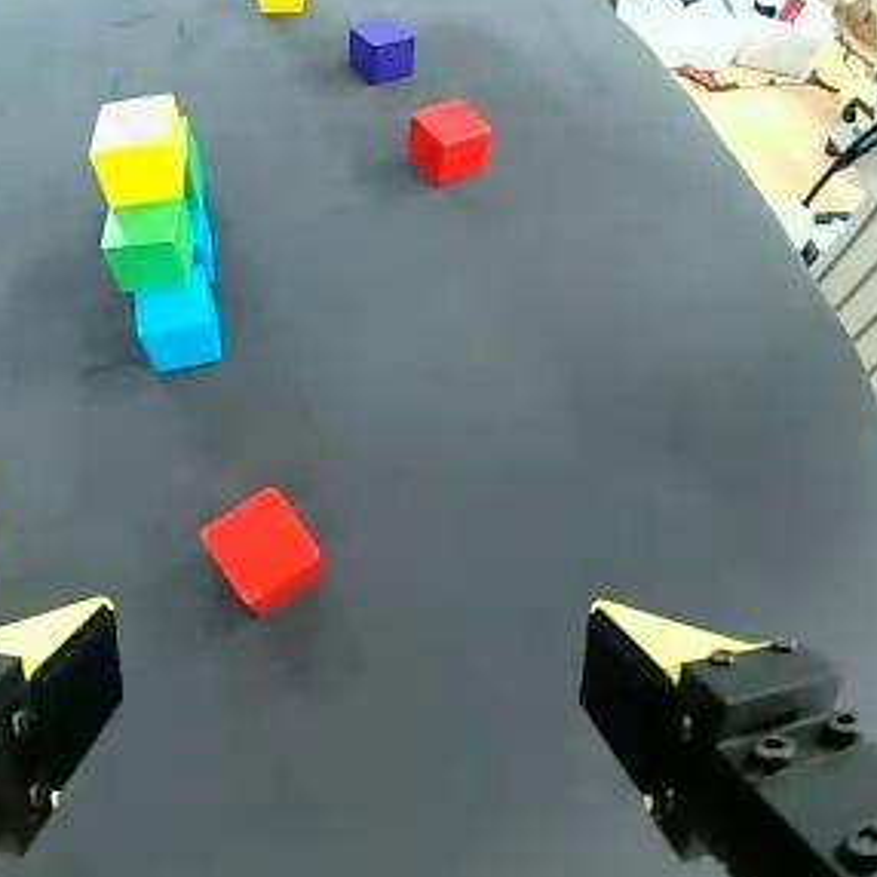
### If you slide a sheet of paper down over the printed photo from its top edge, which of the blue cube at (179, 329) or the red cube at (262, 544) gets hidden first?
the blue cube

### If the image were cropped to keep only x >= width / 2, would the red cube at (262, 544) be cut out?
yes

